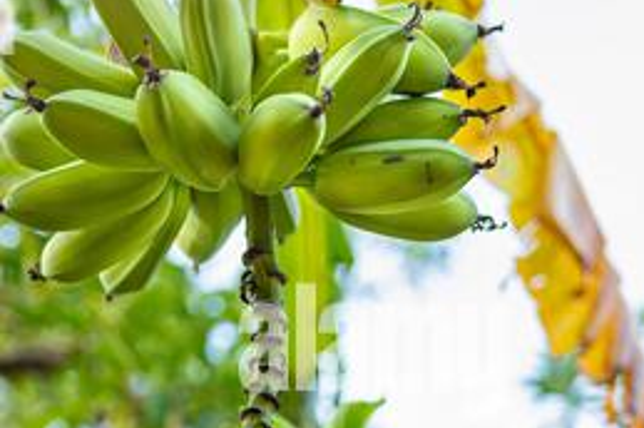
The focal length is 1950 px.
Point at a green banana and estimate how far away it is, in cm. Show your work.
Location: (394, 175)
Opposite edges: (317, 185), (493, 162)
Apparent size = √((493 - 317)² + (185 - 162)²) = 177 px
True size ≈ 12.5 cm
Distance = focal length · true size / apparent size = 1950 · 12.5 / 177 = 137.7 cm
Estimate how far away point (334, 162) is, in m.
1.385
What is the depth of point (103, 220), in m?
1.395
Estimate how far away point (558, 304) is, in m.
1.812
